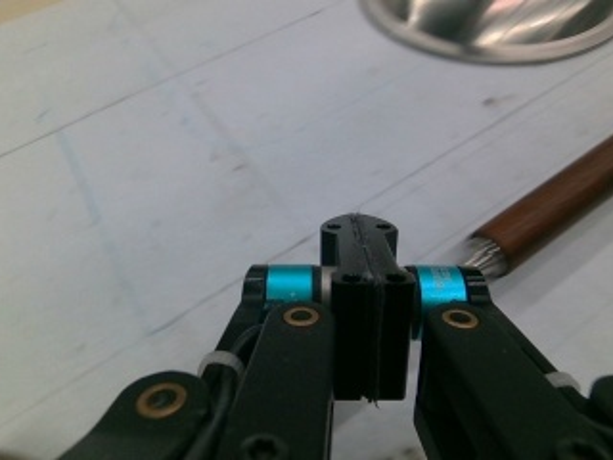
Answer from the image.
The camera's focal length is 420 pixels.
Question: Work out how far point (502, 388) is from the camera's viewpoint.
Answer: 2.1 in

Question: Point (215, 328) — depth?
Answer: 5.4 in

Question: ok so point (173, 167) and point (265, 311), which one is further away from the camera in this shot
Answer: point (173, 167)

